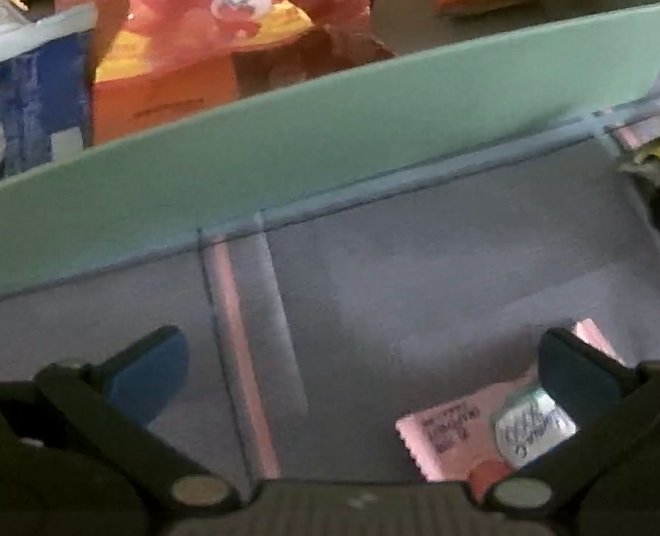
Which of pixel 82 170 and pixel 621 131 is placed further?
pixel 621 131

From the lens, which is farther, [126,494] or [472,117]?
[472,117]

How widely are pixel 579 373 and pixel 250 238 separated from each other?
12.2cm

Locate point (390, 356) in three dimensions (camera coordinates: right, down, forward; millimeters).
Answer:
(19, 28, 173)

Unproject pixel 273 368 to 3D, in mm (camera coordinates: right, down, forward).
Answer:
(-18, 32, 175)

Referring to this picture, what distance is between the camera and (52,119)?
18.5 centimetres

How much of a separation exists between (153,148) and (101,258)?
6.2cm

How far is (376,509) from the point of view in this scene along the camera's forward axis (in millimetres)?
61

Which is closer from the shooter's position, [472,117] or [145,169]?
[145,169]

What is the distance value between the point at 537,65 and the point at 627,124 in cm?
6.6

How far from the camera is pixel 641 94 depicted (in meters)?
0.20

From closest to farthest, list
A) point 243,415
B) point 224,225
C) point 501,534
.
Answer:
point 501,534 < point 243,415 < point 224,225

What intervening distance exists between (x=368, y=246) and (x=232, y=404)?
0.231 feet

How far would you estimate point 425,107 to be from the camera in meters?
0.17

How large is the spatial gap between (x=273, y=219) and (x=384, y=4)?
0.385 feet

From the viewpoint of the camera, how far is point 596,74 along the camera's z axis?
0.18 meters

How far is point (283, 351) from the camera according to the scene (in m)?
0.18

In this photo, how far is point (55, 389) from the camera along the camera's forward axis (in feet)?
0.28

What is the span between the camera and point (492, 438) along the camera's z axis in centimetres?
15.4

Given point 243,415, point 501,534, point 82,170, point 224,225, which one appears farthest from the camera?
point 224,225

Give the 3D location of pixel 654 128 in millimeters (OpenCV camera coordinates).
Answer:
(136, -55, 196)

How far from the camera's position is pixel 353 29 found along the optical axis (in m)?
0.19

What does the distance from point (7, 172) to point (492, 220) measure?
0.18 meters
